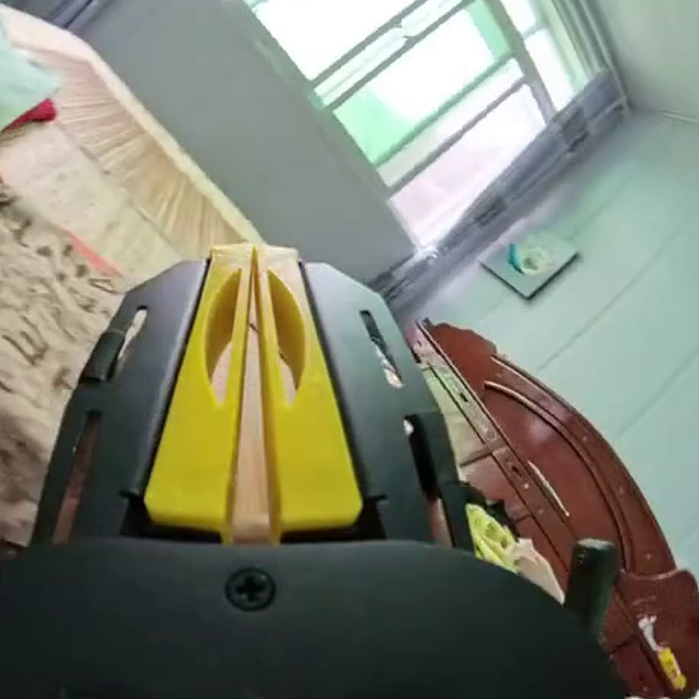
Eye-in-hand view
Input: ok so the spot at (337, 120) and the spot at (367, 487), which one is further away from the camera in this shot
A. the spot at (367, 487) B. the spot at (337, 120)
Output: B.
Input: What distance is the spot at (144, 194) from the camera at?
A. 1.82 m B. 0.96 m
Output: B.
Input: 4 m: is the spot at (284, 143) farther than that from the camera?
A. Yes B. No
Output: B.
